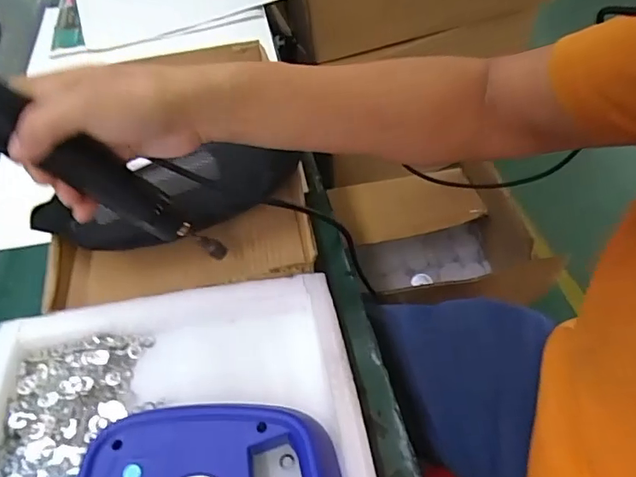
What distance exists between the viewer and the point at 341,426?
361 millimetres

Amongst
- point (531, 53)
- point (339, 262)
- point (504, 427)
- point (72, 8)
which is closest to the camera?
point (531, 53)

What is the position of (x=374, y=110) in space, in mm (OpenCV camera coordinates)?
(46, -106, 400)

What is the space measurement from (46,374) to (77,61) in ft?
1.87

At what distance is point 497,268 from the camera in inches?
41.98

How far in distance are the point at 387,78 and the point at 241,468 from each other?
0.31m

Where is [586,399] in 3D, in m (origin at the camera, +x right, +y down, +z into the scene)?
(0.233, 0.139, 0.444)

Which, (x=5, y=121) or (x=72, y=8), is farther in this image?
(x=72, y=8)

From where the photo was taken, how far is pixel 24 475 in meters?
0.37

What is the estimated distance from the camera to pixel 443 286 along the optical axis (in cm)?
76.2

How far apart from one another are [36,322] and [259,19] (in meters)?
0.61

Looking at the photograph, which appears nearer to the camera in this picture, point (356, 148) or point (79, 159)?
point (79, 159)

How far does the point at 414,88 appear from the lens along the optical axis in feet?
1.31

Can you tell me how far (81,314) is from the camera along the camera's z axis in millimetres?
429

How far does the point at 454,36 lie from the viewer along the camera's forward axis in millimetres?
1193

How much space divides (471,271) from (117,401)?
3.026ft

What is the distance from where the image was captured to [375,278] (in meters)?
1.16

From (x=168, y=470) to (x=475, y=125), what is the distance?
1.163 feet

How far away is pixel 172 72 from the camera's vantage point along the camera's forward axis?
316 mm

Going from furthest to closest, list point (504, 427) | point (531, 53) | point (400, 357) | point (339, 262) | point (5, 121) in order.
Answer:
point (400, 357)
point (504, 427)
point (339, 262)
point (531, 53)
point (5, 121)

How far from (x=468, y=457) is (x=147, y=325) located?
0.38 metres

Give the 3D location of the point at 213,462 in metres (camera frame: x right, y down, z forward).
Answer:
(-0.070, 0.149, 0.338)
